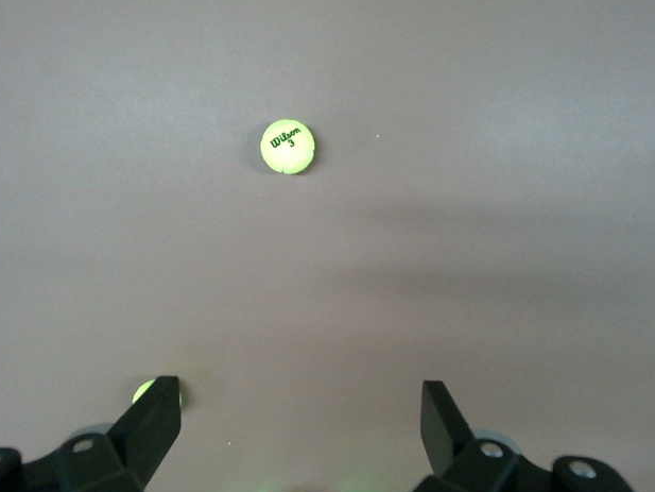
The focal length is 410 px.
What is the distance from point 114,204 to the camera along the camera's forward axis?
0.575 m

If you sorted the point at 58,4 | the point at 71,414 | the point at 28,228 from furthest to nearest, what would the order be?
the point at 71,414, the point at 28,228, the point at 58,4

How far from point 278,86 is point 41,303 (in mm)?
467

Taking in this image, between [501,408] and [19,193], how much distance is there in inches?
31.11

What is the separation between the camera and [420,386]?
0.646 m

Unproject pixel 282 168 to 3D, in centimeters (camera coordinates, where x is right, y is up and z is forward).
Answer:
(-5.7, 9.9, 52.5)

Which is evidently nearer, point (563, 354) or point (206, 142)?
point (206, 142)

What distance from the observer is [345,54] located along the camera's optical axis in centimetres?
54.4

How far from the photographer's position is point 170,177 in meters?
0.570

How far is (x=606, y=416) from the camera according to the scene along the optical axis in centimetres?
66.7

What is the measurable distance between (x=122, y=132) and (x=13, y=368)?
40.1cm

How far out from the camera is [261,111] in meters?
0.555

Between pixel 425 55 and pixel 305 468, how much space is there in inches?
25.69

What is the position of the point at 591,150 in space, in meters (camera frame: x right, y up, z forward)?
(0.375, 0.135, 0.579)

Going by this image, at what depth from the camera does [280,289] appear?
1.992 feet

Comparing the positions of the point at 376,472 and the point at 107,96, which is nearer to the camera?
the point at 107,96

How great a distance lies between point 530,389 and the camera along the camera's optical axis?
653mm

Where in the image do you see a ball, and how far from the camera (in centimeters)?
(287, 147), 50.6 centimeters
